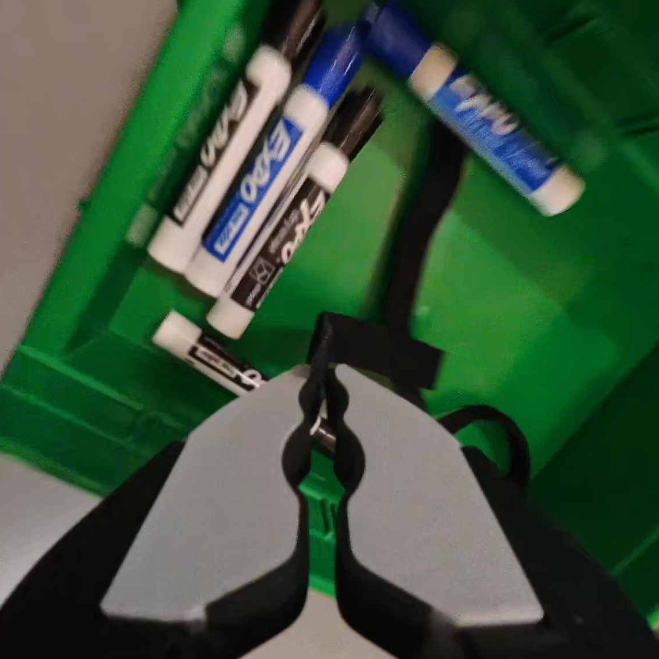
* **point (553, 536) z distance from camera:** 74 millimetres
* **straight-line distance the thin black strap seen at (413, 227) to point (553, 536):** 179 millimetres
* **Distance (point (290, 543), point (446, 600)):** 25 millimetres
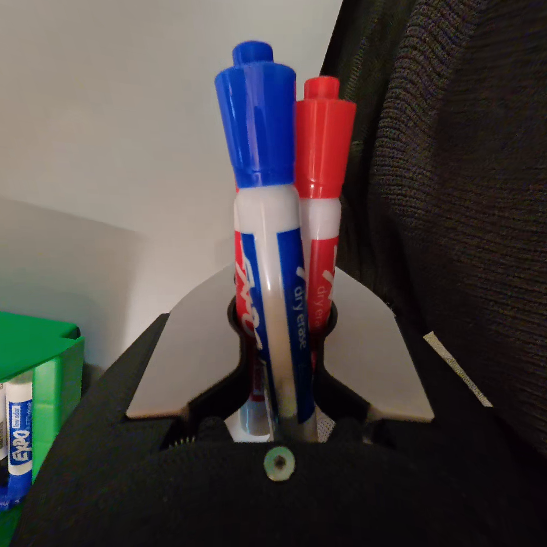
* **the red marker seen at (323, 190) z distance from camera:** 73 millimetres
* **straight-line distance point (324, 402) to the red marker seen at (323, 190):** 60 millimetres
* **Distance (the blue marker seen at (266, 210), the dark knitted sleeve seen at (478, 210)):** 157 millimetres
